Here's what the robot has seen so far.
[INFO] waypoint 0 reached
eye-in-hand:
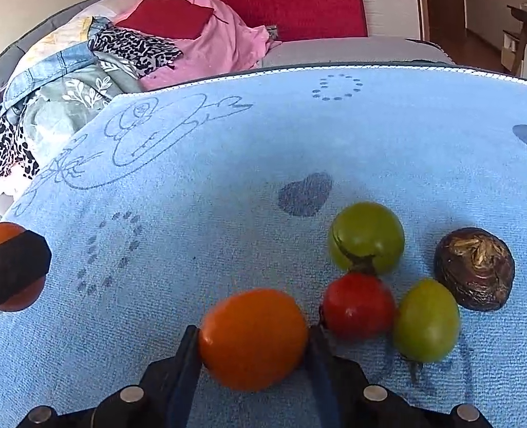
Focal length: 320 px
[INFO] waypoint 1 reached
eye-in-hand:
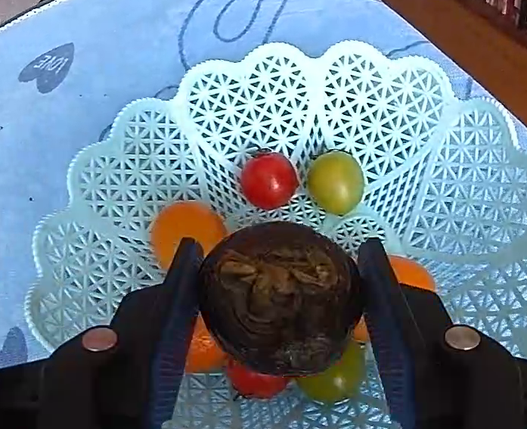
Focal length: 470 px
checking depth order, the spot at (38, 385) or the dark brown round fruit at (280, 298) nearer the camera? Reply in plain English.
Measured from the camera, the closer of the spot at (38, 385) and the dark brown round fruit at (280, 298) is the spot at (38, 385).
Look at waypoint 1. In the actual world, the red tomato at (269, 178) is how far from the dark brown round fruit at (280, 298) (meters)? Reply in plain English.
The red tomato at (269, 178) and the dark brown round fruit at (280, 298) are 0.13 m apart.
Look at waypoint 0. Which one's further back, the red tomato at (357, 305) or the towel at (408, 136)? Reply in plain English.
Given the red tomato at (357, 305) and the towel at (408, 136), the farther one from the lens is the towel.
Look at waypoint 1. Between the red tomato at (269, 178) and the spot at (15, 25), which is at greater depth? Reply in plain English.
Comparing the red tomato at (269, 178) with the spot at (15, 25), the object at greater depth is the spot at (15, 25).
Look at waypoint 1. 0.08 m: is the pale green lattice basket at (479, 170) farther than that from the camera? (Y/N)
Y
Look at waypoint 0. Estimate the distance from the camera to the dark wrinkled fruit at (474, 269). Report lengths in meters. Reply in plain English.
Looking through the camera, the dark wrinkled fruit at (474, 269) is about 0.11 m away.
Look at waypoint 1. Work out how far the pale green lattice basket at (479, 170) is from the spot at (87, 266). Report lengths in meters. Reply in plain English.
As the crow flies, the pale green lattice basket at (479, 170) to the spot at (87, 266) is 0.18 m.
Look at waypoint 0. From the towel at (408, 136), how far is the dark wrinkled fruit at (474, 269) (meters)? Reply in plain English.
The distance from the towel at (408, 136) to the dark wrinkled fruit at (474, 269) is 0.13 m.
